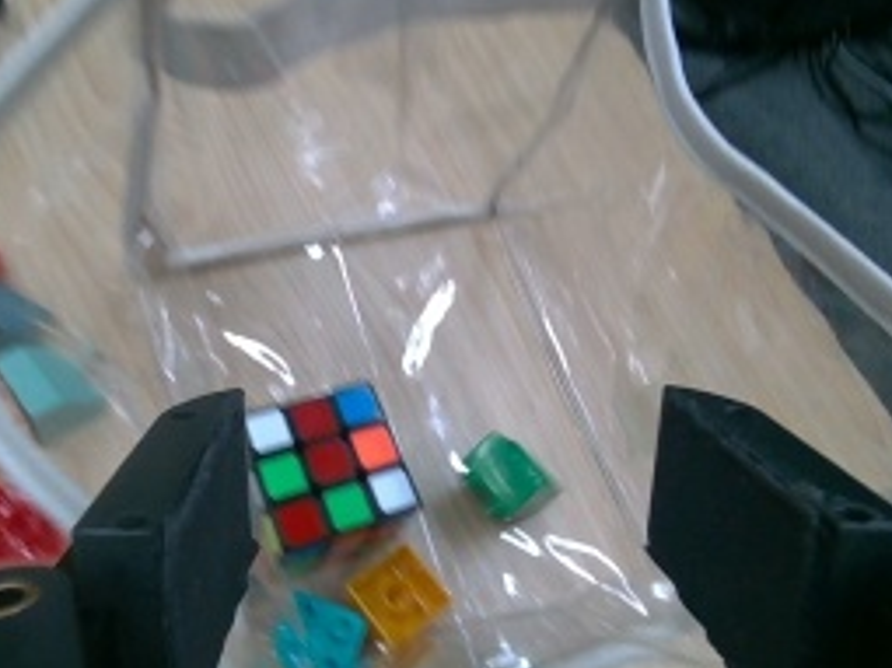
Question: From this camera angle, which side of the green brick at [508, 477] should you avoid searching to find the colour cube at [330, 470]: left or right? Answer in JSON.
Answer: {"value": "right"}

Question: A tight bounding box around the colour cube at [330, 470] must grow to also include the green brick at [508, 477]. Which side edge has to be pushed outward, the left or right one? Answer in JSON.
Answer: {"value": "right"}

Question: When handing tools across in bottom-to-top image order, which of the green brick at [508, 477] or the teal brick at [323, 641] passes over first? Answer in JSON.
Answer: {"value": "the teal brick"}

